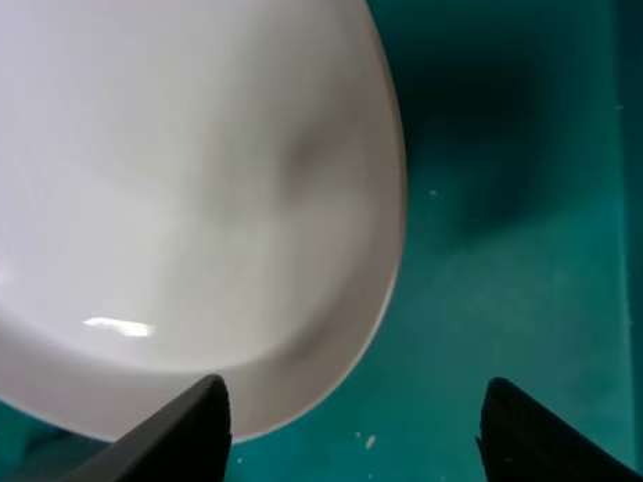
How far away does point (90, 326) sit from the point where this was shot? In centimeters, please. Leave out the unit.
16.5

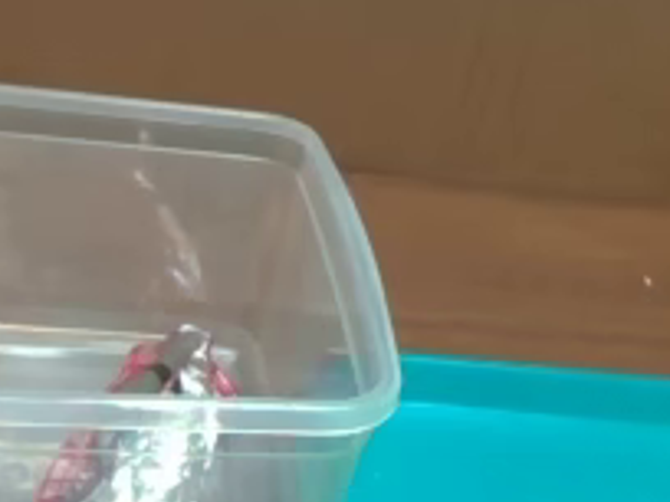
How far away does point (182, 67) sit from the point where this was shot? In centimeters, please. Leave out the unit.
59.1

